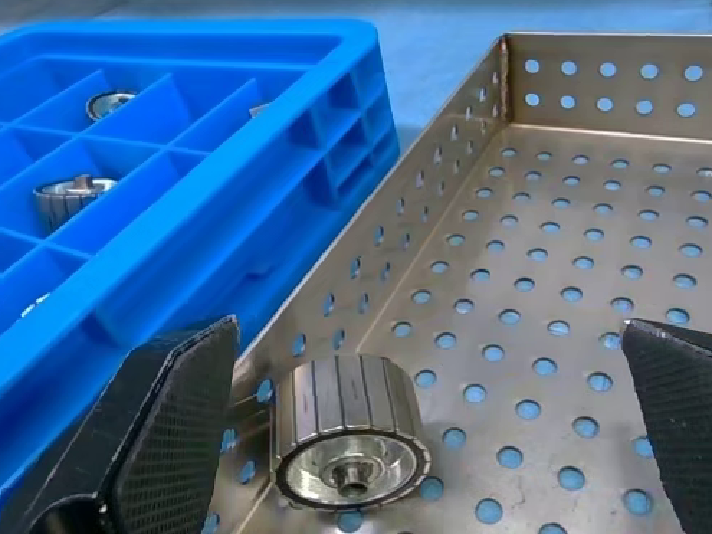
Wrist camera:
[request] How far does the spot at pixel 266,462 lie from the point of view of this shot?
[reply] around 145 millimetres
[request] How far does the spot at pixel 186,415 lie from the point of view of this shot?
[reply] around 77 millimetres
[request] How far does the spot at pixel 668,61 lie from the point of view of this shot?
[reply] around 210 millimetres
